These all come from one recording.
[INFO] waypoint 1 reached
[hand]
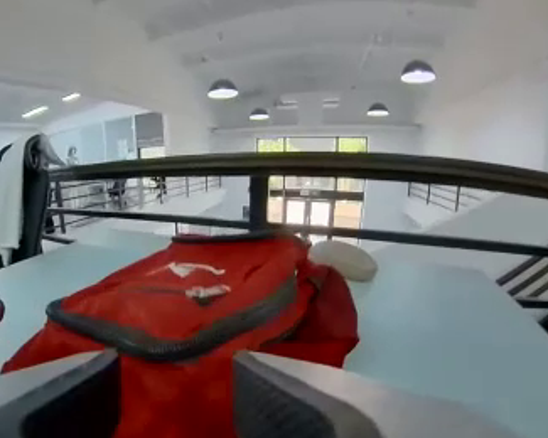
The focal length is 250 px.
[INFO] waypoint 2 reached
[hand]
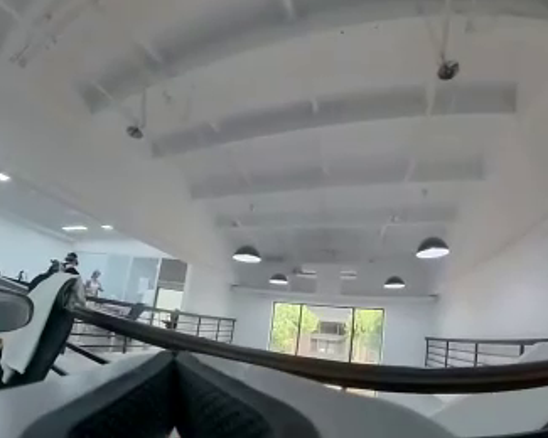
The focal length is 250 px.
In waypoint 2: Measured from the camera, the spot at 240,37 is 7.8 feet away.
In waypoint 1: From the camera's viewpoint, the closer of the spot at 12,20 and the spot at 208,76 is the spot at 12,20.
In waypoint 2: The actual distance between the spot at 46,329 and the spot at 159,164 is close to 14.0 feet.
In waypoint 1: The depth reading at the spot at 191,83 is 19.4 feet.
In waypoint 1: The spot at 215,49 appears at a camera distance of 16.3 feet.
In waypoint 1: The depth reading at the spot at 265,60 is 18.4 feet.
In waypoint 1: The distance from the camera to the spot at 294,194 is 29.7 feet.
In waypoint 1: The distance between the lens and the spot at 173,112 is 17.8 feet.
